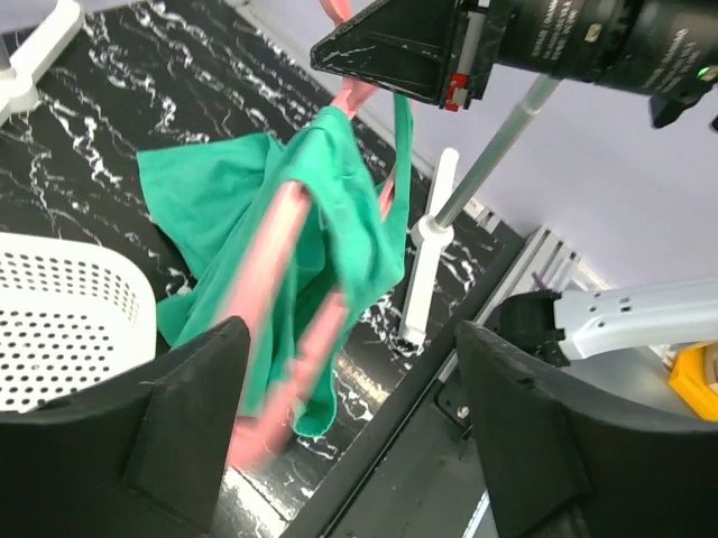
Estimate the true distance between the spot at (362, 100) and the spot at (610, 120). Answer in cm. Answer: 49.7
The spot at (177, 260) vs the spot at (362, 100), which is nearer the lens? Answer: spot at (362, 100)
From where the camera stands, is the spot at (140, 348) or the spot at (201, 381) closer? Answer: spot at (201, 381)
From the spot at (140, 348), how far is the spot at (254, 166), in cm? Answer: 30.1
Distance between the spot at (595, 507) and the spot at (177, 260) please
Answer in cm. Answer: 51.6
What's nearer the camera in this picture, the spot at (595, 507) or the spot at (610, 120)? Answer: spot at (595, 507)
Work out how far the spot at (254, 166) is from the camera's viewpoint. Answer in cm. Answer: 58.6
